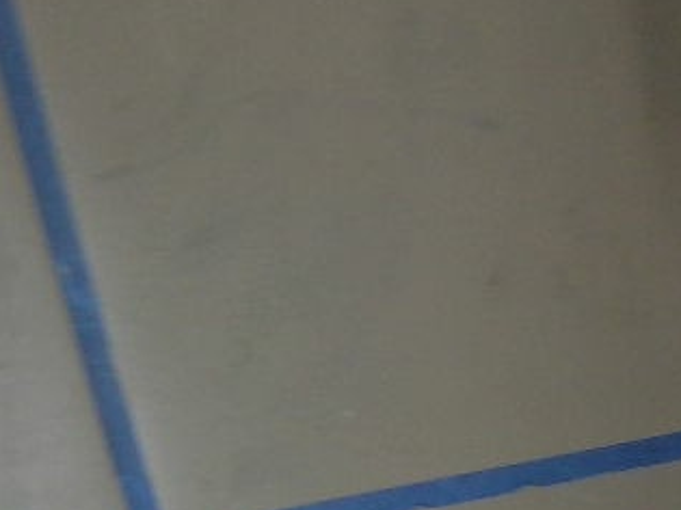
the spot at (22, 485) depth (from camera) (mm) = 320
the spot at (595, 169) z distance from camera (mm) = 305
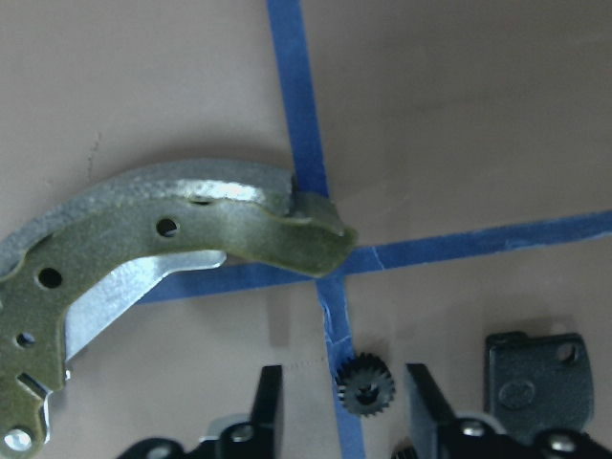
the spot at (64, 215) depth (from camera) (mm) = 118
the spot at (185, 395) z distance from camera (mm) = 177
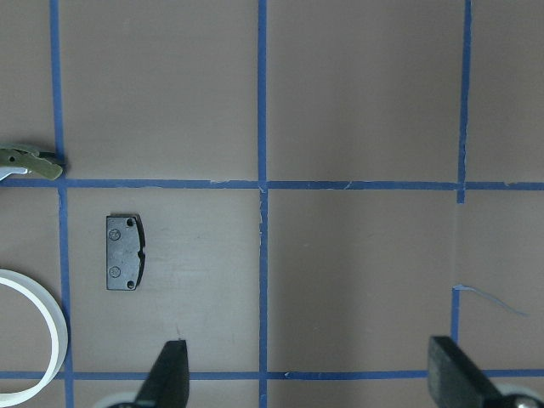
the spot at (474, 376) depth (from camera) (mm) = 115
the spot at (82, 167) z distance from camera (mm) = 469
